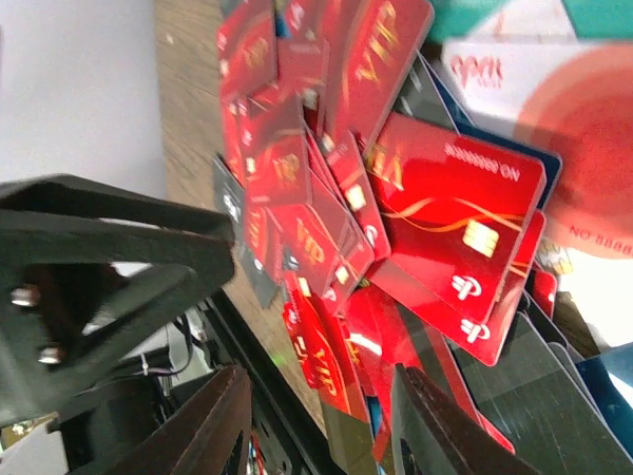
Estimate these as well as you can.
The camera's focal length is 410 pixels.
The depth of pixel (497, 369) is 13.7 cm.
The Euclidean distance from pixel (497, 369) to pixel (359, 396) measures 9.4 cm.
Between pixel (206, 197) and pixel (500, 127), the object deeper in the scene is pixel (206, 197).
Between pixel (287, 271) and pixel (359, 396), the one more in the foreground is pixel (359, 396).
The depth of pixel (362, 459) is 24.2 cm.
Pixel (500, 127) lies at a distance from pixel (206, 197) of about 30.6 cm.
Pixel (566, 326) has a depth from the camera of 12.5 cm.
